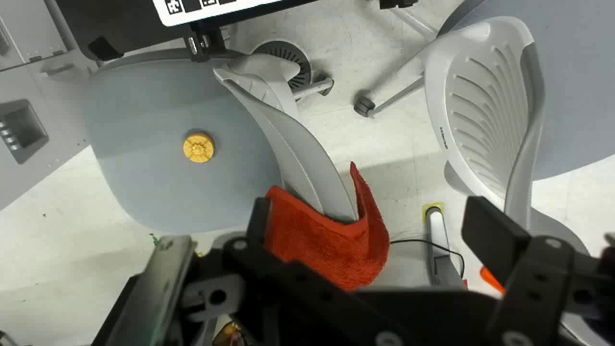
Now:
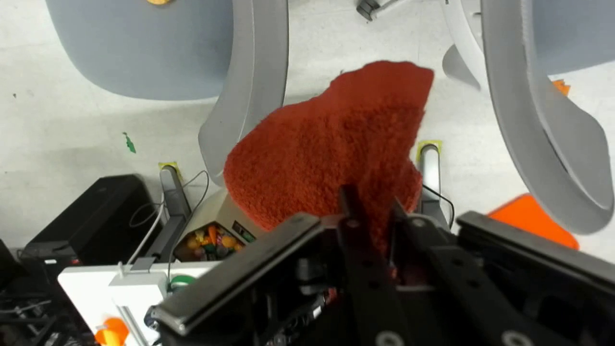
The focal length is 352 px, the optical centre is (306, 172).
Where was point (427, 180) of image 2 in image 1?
[435, 238]
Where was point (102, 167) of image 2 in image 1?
[131, 266]
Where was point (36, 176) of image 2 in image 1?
[67, 283]
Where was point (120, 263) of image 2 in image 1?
out of view
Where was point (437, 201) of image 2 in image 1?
[447, 255]
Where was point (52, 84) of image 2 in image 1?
[80, 202]
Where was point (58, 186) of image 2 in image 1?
[88, 289]
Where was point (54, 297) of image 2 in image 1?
out of view
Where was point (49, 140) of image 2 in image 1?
[79, 249]
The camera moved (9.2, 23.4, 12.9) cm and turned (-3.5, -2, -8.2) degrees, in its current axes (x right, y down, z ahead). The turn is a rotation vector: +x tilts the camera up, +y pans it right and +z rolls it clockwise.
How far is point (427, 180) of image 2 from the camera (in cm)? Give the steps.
In image 1: (435, 238)
Lens distortion: small
Without the rotation = (435, 238) rotated by (3.5, 2, 8.2) degrees = (438, 235)
Parallax in y = 235 - 180 = 55 px
Pixels from centre = 235 - 172 = 63 px
Depth = (focal length × move down - pixels from centre × move ahead) / parallax = (352 × 23.4 - 63 × 12.9) / 55 = (8236.8 - 812.7) / 55 = 7424.1 / 55 = 135.0 cm
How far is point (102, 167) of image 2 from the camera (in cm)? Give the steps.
In image 1: (131, 266)
Lens distortion: small
Without the rotation = (131, 266) rotated by (3.5, 2, 8.2) degrees = (138, 218)
Parallax in y = 218 - 167 = 51 px
Pixels from centre = 218 - 172 = 46 px
Depth = (focal length × move down - pixels from centre × move ahead) / parallax = (352 × 23.4 - 46 × 12.9) / 51 = (8236.8 - 593.4) / 51 = 7643.4 / 51 = 149.9 cm
